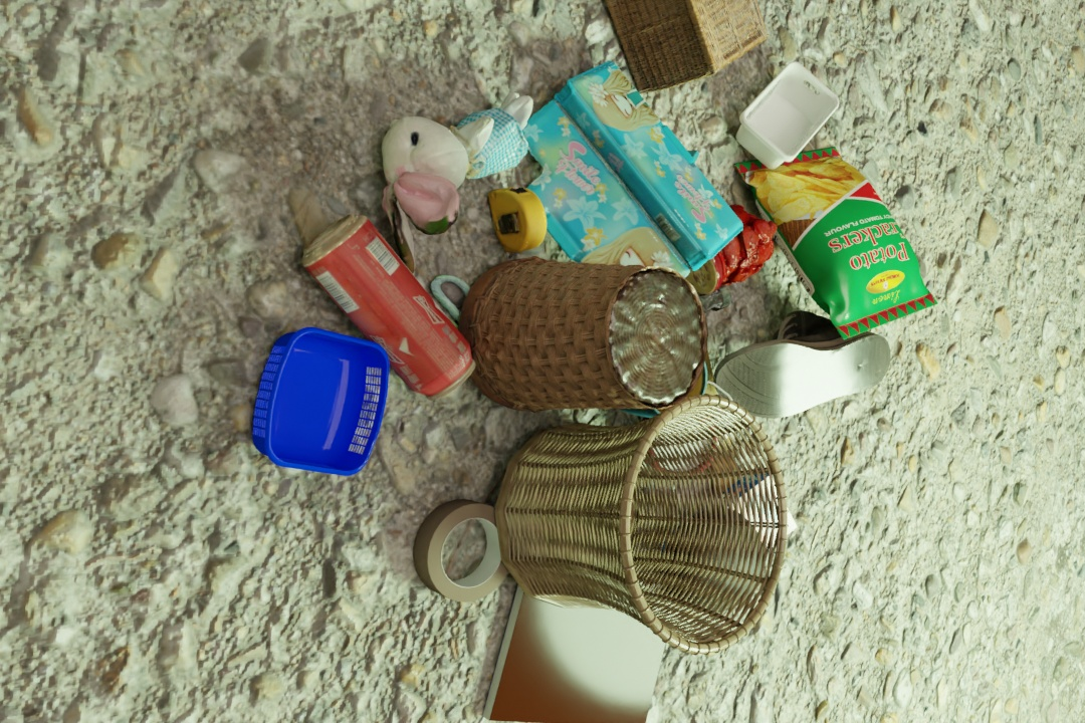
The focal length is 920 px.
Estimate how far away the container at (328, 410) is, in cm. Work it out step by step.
Edges: (337, 332), (303, 470)
Physical span ≈ 11.9 cm
Apparent span = √((337 − 303)² + (470 − 332)²) = 142 px
Depth = focal length × physical span / apparent span = 920 × 11.9 / 142 = 77.1 cm
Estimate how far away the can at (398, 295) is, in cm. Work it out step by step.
Edges: (324, 230), (454, 385)
Physical span ≈ 17.7 cm
Apparent span = √((454 − 324)² + (385 − 230)²) = 202 px
Depth = focal length × physical span / apparent span = 920 × 17.7 / 202 = 80.6 cm
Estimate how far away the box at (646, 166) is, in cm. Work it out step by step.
Edges: (559, 90), (712, 258)
Physical span ≈ 23.1 cm
Apparent span = √((712 − 559)² + (258 − 90)²) = 227 px
Depth = focal length × physical span / apparent span = 920 × 23.1 / 227 = 93.6 cm
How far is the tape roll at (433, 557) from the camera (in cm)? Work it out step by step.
Edges: (460, 499), (460, 601)
Physical span ≈ 9.8 cm
Apparent span = 601 − 499 = 102 px
Depth = focal length × physical span / apparent span = 920 × 9.8 / 102 = 88.4 cm
